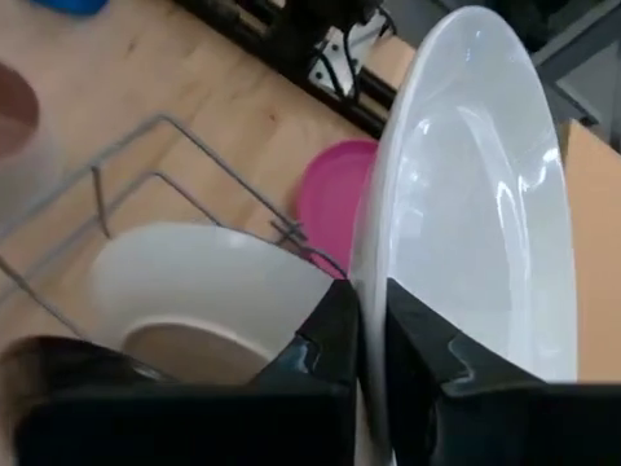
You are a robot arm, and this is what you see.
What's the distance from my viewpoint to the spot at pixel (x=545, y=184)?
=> 21.0 cm
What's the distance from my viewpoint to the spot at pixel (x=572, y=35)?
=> 203.2 cm
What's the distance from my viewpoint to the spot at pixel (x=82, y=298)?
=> 35.8 cm
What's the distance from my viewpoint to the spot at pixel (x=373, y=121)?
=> 53.3 cm
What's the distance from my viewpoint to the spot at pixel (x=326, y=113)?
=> 53.8 cm
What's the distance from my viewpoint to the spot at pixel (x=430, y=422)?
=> 6.2 cm
